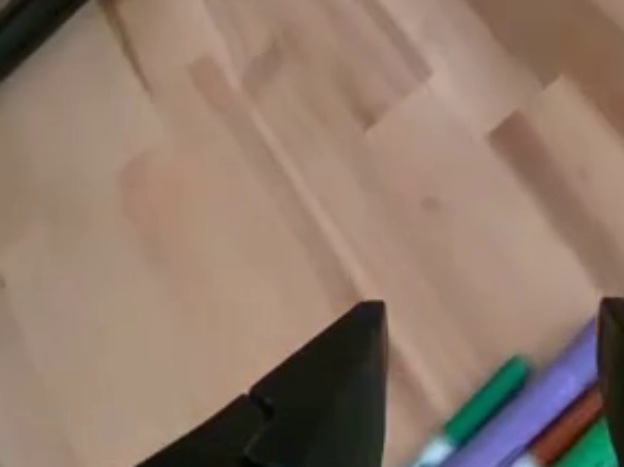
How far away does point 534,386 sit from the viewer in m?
0.279

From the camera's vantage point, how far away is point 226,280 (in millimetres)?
370

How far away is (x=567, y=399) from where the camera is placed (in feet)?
0.893

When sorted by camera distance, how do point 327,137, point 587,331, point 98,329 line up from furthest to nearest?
point 98,329, point 327,137, point 587,331

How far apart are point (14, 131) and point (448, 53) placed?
26.8cm

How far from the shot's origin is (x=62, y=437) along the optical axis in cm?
40.5

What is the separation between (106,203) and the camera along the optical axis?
1.352 ft

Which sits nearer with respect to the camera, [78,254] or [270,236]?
[270,236]

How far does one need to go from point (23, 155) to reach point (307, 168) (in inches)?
7.38

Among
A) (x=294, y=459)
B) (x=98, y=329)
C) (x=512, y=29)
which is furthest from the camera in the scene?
(x=98, y=329)

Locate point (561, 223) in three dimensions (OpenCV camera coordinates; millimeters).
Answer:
(106, -4, 294)

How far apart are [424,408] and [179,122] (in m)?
0.199

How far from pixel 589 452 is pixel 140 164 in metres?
0.271

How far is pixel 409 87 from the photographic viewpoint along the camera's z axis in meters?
0.336

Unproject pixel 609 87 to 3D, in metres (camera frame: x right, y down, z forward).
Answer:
(0.128, -0.063, 0.291)

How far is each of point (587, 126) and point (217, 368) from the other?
0.211 m

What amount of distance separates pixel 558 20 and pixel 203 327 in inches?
8.88

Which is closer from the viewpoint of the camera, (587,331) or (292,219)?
(587,331)

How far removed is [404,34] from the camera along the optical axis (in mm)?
340

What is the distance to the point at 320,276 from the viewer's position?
1.133 feet

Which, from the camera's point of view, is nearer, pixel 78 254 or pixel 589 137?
pixel 589 137

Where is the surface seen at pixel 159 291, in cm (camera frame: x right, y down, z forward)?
(-7.6, 3.0, 38.8)

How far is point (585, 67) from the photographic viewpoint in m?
0.297
